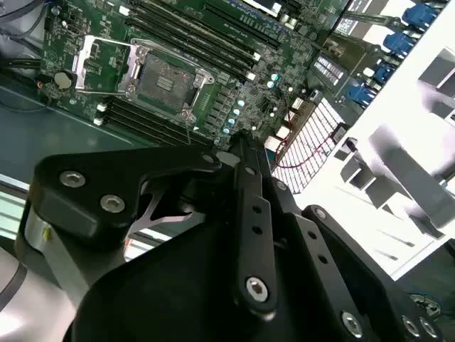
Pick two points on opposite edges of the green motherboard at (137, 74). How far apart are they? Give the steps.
Real size: about 31.8 cm
Endpoints: (41, 74), (305, 74)
Apparent size = 305 - 41 = 264 px
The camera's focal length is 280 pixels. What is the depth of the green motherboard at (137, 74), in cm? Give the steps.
Depth = focal length * real size / apparent size = 280 * 31.8 / 264 = 33.7 cm
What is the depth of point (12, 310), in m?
0.373
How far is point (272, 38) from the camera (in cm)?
30.8
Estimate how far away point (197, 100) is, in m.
0.349
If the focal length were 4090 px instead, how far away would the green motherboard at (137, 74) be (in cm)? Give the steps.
Depth = focal length * real size / apparent size = 4090 * 31.8 / 264 = 492.7 cm
